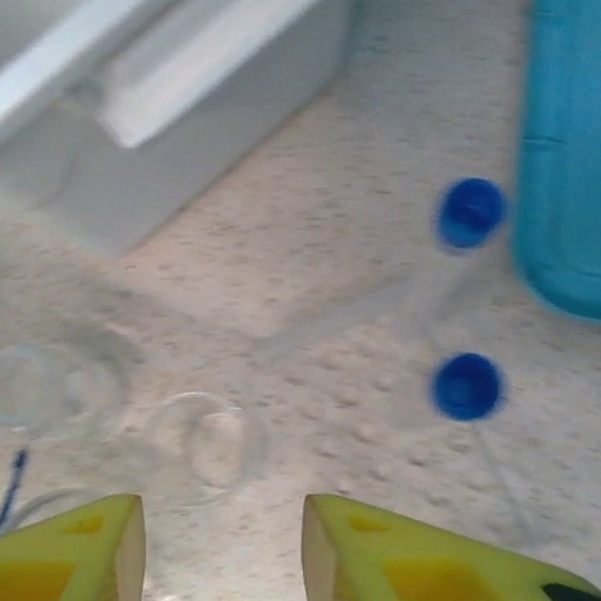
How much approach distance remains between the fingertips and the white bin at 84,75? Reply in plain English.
Along where the gripper points, the separation between its tips and the white bin at 84,75 is 0.123m.
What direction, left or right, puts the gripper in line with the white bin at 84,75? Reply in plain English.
Relative to the gripper, the white bin at 84,75 is on the left.
